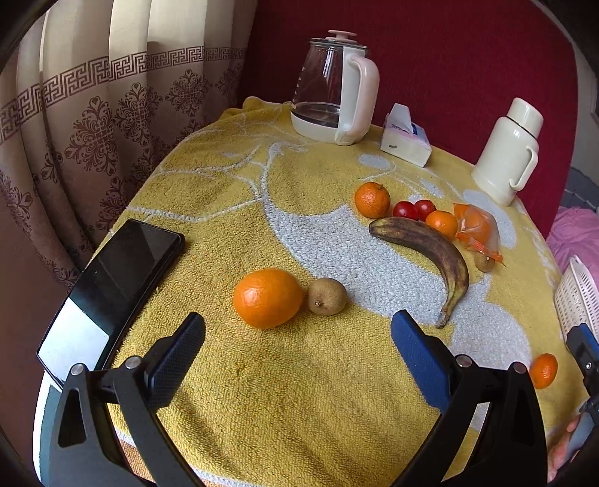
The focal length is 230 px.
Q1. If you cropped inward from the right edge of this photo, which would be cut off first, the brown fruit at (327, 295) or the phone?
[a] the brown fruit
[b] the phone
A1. [a]

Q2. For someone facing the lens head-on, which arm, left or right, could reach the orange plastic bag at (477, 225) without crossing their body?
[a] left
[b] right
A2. [a]

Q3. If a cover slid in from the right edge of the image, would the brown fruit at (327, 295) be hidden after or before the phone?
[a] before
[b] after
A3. [a]

